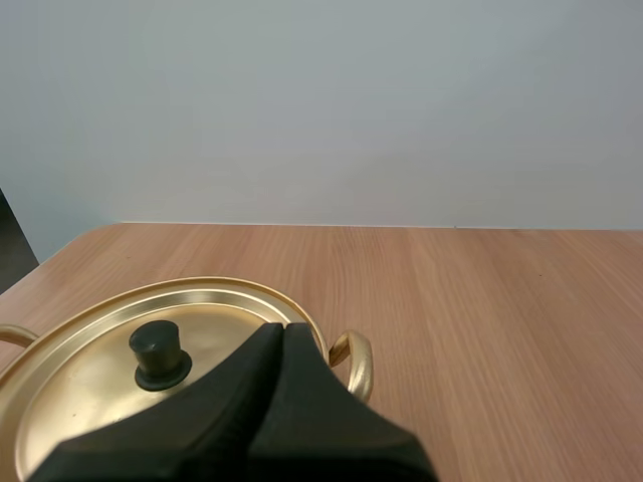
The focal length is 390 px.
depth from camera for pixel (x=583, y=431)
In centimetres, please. 25 cm
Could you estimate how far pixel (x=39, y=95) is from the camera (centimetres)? 44 cm
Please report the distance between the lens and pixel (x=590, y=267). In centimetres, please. 41 cm
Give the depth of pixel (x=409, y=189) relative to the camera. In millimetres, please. 475 mm
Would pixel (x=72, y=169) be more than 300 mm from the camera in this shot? Yes
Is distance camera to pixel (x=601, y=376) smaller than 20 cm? No
